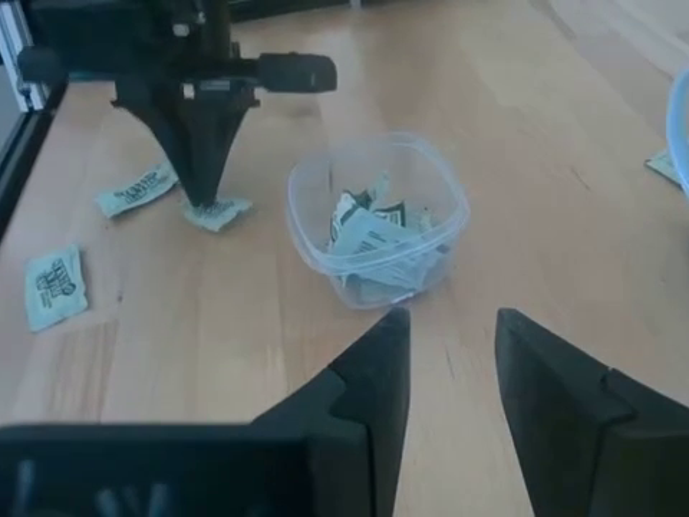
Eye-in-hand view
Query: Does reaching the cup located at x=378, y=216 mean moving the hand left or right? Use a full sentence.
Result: The cup located at x=378, y=216 is positioned to the gripper's left.
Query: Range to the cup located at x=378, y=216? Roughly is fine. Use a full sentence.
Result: The z-distance from the camera to the cup located at x=378, y=216 is 24 centimeters.
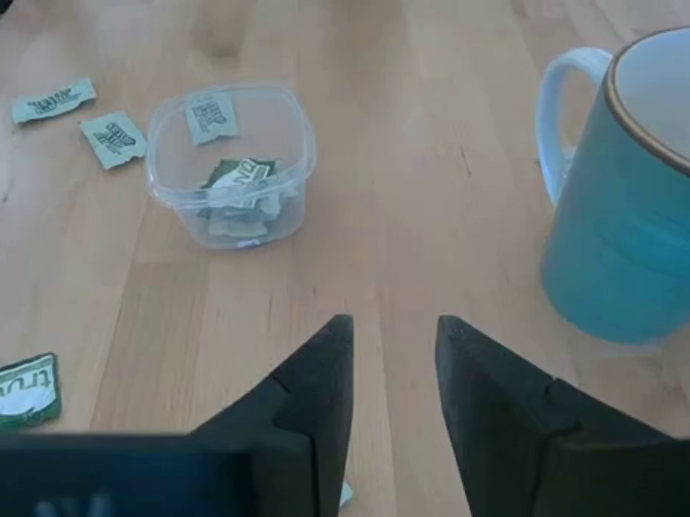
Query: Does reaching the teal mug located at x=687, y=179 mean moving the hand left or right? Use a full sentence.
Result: The teal mug located at x=687, y=179 is positioned to the gripper's right.
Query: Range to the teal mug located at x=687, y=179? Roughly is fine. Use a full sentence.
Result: The z-distance from the camera to the teal mug located at x=687, y=179 is 15 centimeters.
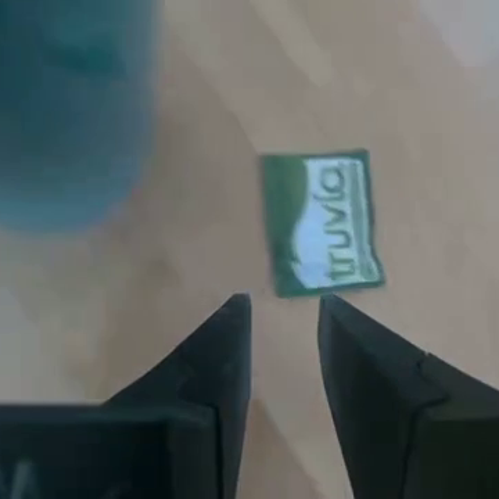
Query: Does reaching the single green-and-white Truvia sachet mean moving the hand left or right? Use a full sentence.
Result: The single green-and-white Truvia sachet is positioned to the gripper's right.
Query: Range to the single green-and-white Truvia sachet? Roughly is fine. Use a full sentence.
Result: The z-distance from the camera to the single green-and-white Truvia sachet is 16 centimeters.
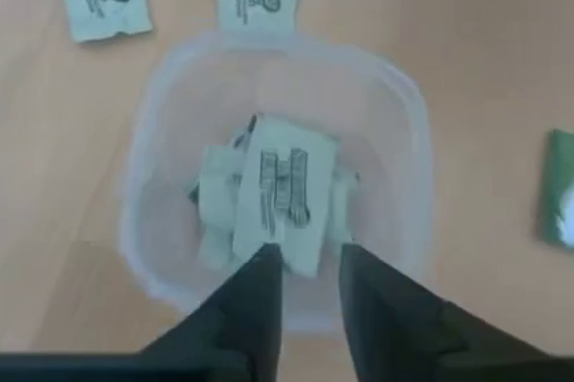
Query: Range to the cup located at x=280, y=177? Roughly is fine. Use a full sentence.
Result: The z-distance from the camera to the cup located at x=280, y=177 is 17 centimeters.
